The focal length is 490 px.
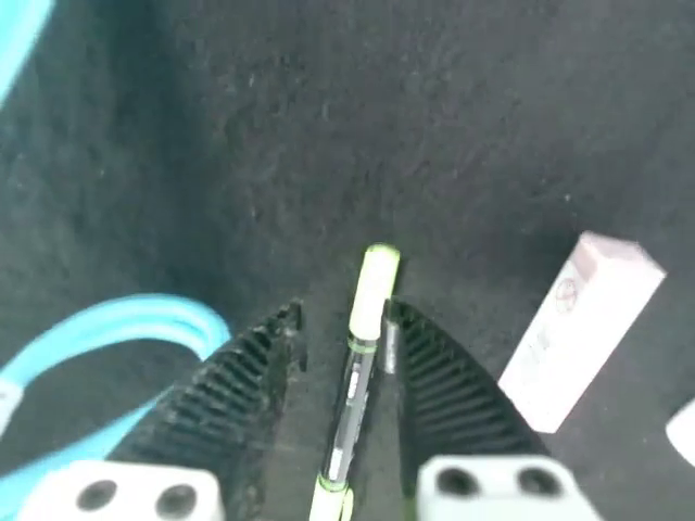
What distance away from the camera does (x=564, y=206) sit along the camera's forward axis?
130 millimetres

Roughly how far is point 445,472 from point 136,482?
4.7 cm

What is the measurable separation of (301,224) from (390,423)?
0.273ft

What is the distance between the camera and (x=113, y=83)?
0.122 metres

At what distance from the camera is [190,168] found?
0.132m

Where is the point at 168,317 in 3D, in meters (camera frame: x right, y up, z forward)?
(-0.049, -0.018, 0.140)

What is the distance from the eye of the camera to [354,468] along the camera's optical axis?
19.0 centimetres

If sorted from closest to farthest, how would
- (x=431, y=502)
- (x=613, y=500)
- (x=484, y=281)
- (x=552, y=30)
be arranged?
(x=431, y=502) → (x=552, y=30) → (x=484, y=281) → (x=613, y=500)

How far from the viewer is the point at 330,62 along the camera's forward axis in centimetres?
11.7

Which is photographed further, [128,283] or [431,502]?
[128,283]

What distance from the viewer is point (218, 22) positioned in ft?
0.374

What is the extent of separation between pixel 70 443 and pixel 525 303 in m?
0.176

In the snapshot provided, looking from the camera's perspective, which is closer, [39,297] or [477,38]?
[477,38]

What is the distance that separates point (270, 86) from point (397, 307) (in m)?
0.064

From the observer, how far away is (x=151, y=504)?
7.1 centimetres

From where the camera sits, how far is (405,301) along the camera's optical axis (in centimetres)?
14.8

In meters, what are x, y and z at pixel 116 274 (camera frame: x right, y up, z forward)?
(-0.068, -0.006, 0.150)

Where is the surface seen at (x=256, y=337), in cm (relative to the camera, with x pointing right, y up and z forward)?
(-1.9, -1.9, 11.3)

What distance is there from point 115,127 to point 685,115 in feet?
0.460

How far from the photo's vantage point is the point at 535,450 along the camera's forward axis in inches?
3.28

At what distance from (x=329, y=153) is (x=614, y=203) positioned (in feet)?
0.247

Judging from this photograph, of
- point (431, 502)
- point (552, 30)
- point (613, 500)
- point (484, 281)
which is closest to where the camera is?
point (431, 502)

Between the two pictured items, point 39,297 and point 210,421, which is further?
point 39,297
